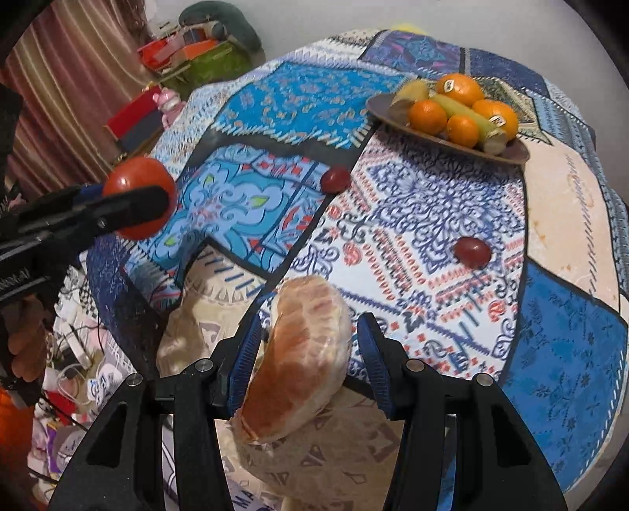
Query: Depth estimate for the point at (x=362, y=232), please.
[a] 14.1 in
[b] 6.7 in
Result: b
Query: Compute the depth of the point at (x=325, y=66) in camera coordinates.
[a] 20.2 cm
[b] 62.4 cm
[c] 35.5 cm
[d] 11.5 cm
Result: c
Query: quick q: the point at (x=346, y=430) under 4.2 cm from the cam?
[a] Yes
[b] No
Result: b
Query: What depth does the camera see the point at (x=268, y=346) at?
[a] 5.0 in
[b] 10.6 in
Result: a
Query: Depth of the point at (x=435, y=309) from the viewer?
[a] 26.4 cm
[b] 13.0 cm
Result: b
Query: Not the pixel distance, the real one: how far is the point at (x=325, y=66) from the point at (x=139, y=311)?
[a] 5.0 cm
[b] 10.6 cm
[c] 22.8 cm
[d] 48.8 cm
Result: d
